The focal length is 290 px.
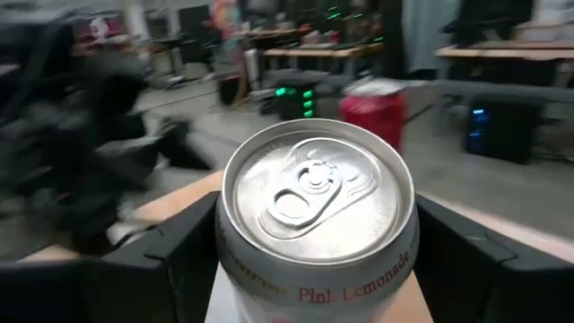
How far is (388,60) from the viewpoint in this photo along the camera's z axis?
3229mm

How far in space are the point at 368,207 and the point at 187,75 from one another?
4.56 metres

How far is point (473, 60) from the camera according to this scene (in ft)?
7.55

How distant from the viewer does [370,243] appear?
0.07 metres

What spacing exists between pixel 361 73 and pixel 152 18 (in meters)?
2.86

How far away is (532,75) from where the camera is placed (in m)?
2.13

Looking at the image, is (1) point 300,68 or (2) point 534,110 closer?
(2) point 534,110

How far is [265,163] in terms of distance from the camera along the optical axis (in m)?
0.09

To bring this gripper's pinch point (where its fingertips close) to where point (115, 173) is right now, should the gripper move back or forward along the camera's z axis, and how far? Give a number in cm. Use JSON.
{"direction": "forward", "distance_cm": 12.8}

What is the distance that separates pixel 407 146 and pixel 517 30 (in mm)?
1164

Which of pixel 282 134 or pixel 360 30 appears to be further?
pixel 360 30

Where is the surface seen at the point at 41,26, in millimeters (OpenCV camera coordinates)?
(-221, -122, 260)

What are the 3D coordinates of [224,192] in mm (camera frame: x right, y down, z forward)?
(-17, 9, 83)

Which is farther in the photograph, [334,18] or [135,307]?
[334,18]

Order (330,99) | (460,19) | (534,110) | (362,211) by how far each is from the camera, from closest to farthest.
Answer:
(362,211) → (534,110) → (460,19) → (330,99)

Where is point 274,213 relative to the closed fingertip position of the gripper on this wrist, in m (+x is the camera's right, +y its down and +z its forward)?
(-0.013, -0.005, -0.033)

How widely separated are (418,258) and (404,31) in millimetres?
3585

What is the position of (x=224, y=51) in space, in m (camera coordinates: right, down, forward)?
(-0.832, -1.492, 3.933)

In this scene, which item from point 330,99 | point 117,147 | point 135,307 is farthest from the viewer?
point 330,99

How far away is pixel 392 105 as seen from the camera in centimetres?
27.8

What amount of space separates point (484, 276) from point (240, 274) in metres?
0.06

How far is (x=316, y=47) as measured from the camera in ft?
9.38

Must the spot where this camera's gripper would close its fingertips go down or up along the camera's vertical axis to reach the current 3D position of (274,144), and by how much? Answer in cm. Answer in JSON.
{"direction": "up", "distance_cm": 2.4}

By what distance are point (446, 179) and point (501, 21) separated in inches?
53.24

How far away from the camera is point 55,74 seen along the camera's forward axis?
27.4cm

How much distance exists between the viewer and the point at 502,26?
2.25 metres

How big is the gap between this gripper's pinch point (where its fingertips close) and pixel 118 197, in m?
0.21
